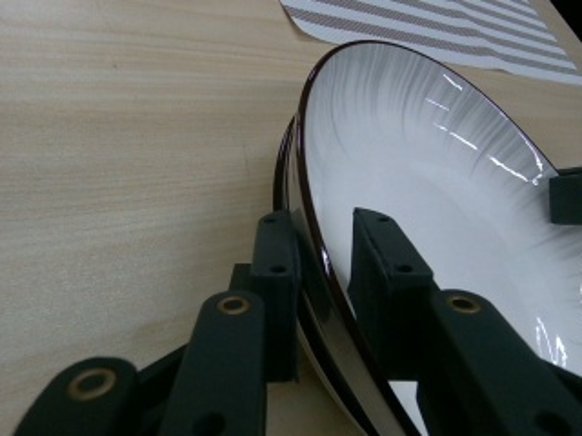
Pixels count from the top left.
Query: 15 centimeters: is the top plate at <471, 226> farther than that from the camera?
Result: Yes
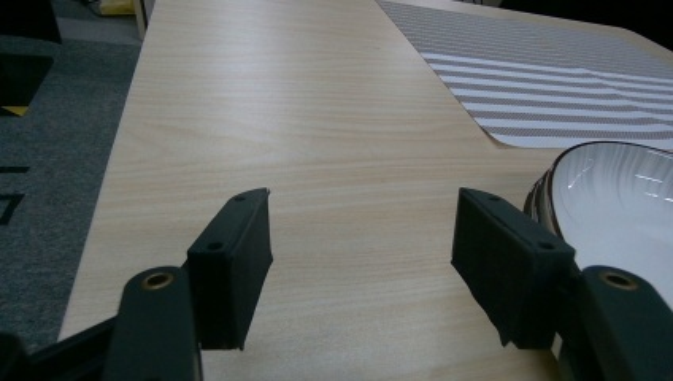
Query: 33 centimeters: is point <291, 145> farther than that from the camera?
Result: No
